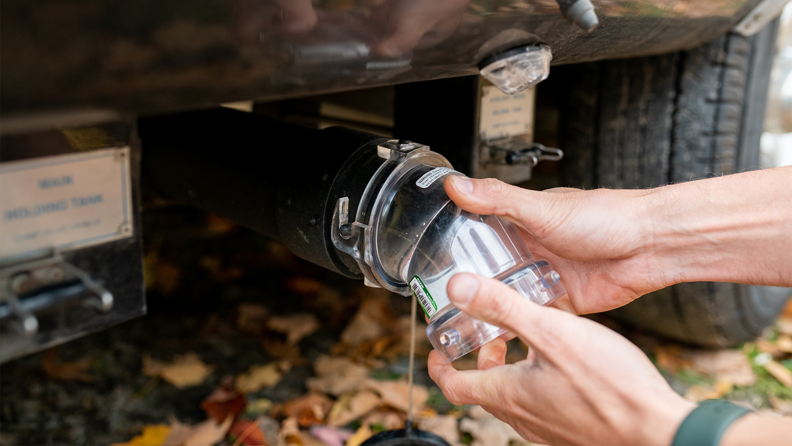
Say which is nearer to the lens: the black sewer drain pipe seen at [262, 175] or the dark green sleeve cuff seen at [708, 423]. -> The dark green sleeve cuff
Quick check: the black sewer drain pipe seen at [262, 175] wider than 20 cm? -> No
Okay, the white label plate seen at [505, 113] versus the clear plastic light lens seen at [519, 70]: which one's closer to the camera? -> The clear plastic light lens
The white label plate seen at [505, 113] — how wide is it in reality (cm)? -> 4.8 cm
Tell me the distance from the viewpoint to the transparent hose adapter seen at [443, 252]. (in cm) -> 51.7 cm
